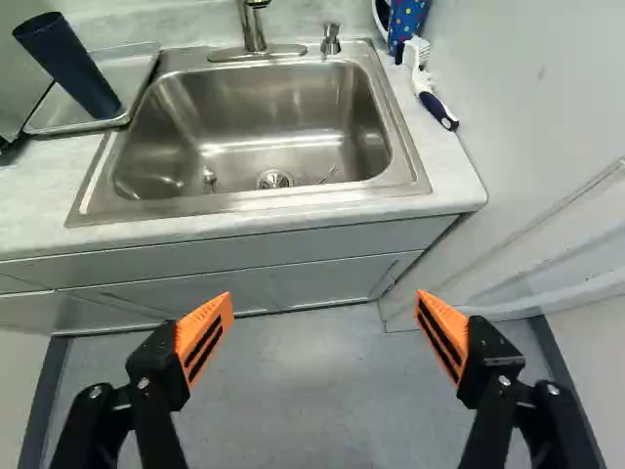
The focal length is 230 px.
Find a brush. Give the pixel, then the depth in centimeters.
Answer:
(431,96), 45.9 centimeters

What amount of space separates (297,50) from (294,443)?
1216mm

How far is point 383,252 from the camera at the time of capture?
0.516 m

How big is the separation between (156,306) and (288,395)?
0.574 m

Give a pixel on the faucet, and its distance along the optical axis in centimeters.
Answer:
(254, 27), 49.1 centimeters

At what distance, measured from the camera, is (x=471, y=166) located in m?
0.411

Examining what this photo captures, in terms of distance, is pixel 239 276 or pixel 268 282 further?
pixel 268 282

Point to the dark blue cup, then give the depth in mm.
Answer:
(69, 65), 358 mm

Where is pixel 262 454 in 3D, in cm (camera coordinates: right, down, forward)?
(-20.7, 74.2, 81.1)

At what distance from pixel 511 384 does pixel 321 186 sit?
348 millimetres

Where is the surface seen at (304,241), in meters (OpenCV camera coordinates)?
(-0.031, -0.004, 0.431)

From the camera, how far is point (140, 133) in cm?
46.6

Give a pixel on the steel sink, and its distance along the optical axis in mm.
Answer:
[265, 122], 650 mm

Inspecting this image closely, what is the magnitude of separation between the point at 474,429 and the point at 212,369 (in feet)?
3.458

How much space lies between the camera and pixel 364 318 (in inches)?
40.02

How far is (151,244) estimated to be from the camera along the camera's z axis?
39.2cm

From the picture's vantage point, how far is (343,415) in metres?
0.868

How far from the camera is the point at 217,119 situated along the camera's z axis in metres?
0.632

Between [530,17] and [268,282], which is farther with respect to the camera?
[268,282]

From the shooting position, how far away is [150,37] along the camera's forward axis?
0.566 m

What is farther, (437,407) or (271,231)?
(437,407)

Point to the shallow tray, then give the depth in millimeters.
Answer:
[60, 124], 433 millimeters
